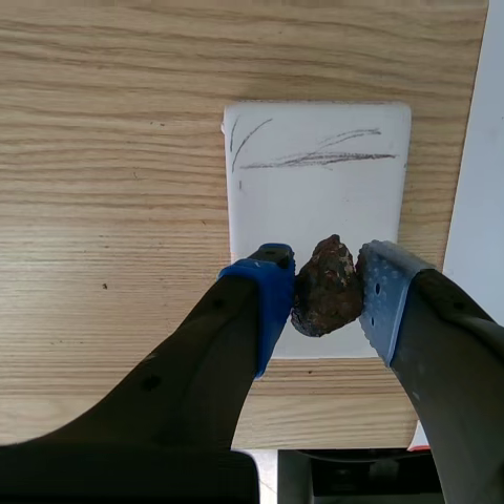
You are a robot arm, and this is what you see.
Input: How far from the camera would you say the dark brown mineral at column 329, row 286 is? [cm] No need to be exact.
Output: 13
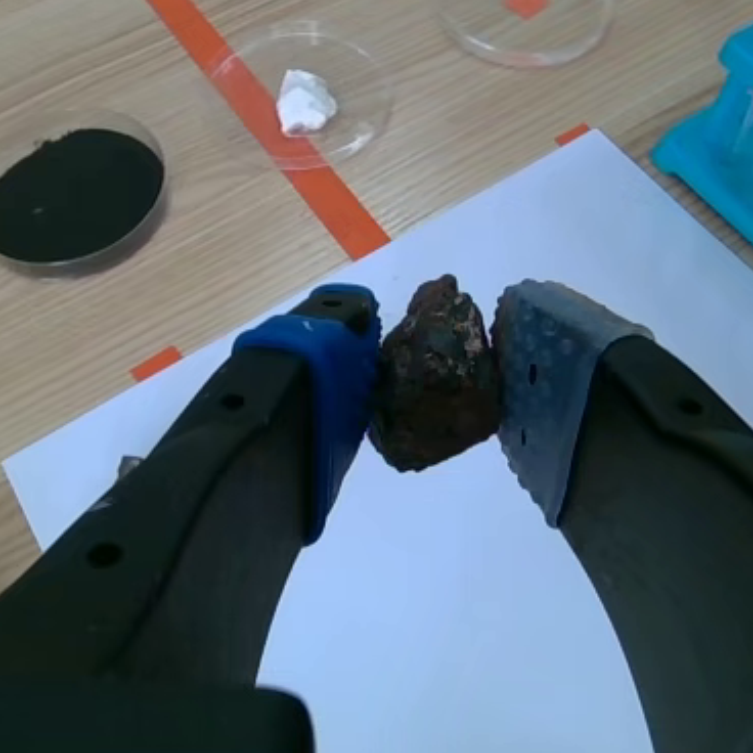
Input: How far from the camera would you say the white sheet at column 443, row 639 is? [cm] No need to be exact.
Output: 27
